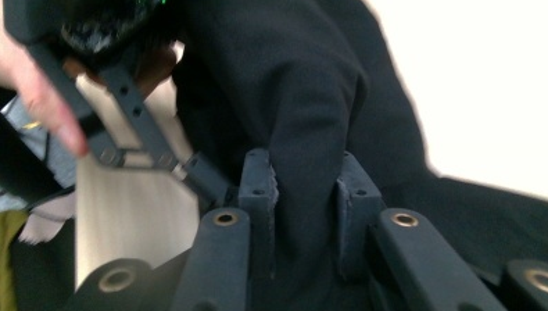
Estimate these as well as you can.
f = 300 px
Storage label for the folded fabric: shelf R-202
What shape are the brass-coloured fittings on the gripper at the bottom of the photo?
They are round, like little rings.
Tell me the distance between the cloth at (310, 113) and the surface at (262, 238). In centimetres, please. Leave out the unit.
4.1
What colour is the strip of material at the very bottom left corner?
It is olive green.
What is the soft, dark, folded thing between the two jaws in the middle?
A piece of cloth
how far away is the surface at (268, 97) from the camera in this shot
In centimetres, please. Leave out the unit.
11.0
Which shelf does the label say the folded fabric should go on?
Shelf R-202
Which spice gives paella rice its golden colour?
Saffron
